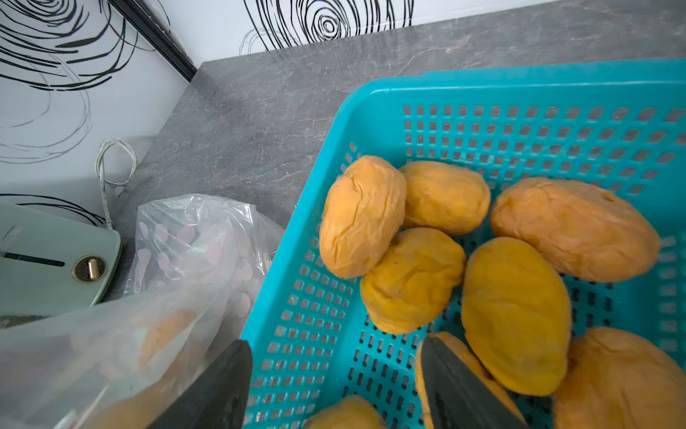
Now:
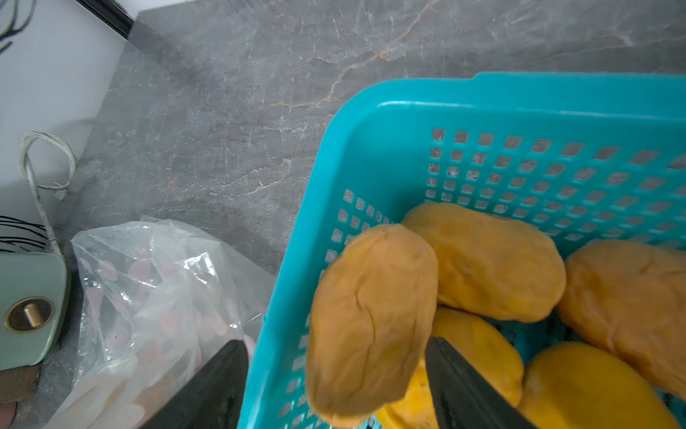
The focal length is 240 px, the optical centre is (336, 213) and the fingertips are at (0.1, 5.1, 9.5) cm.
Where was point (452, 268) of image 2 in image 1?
[418, 194]
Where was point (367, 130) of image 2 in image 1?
[364, 109]
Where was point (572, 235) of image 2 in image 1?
[503, 184]
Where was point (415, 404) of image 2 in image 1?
[391, 277]
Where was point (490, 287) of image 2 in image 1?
[439, 199]
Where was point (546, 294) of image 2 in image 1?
[474, 200]
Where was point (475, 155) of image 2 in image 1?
[430, 123]
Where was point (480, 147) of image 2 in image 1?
[432, 116]
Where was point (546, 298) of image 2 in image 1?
[474, 203]
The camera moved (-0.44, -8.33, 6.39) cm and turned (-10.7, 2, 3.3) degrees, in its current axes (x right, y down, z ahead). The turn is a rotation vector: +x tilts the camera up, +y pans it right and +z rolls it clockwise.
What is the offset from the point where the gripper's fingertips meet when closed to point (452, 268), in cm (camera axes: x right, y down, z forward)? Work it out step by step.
Same point in image 1: (418, 194)
Lens distortion: small
With the camera's turn undone = (418, 194) rotated by (10.7, -2, -3.3) degrees = (409, 144)
Disparity in y = 144 - 268 = -124 px
Pixels from centre = 144 - 213 = -69 px
Depth = (focal length · move down - pixels from centre · move ahead) / disparity = (240 · (-8.33) - (-69) · 6.39) / (-124) = (-1999.2 - (-440.91)) / (-124) = -1558.29 / (-124) = 12.6 cm
Right of the camera ≈ 6.1 cm
Down from the camera ≈ 2.7 cm
Offset = (right, down, depth) - fingertips = (6.1, 2.7, 12.6) - (0.1, 5.1, 9.5) = (6.0, -2.4, 3.1) cm
Between the fingers? no
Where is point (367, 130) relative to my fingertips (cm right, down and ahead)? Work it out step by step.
Same point in image 1: (364, 109)
Lens distortion: small, but non-square pixels can throw off triangulation
Depth by eye ≈ 12.5 cm
Right of the camera ≈ 1.6 cm
Down from the camera ≈ -4.0 cm
Offset = (right, down, depth) - fingertips = (1.6, -4.0, 12.5) - (0.1, 5.1, 9.5) = (1.5, -9.1, 3.0) cm
Between the fingers? no
